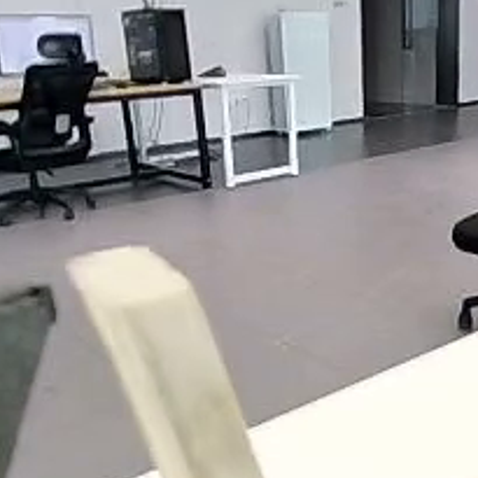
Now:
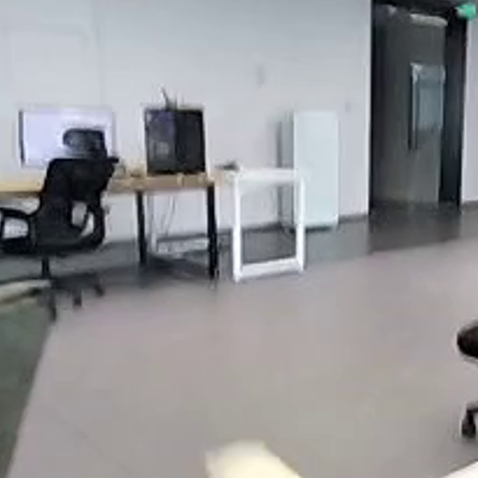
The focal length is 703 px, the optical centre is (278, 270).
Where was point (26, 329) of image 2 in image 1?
on the gripper
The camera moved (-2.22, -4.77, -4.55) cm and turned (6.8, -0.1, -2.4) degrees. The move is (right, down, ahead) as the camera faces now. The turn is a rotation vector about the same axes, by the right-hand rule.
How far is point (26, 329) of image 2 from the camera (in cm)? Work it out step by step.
Same point in image 1: it moves with the camera, so can't triangulate
Depth ≈ 8.9 cm
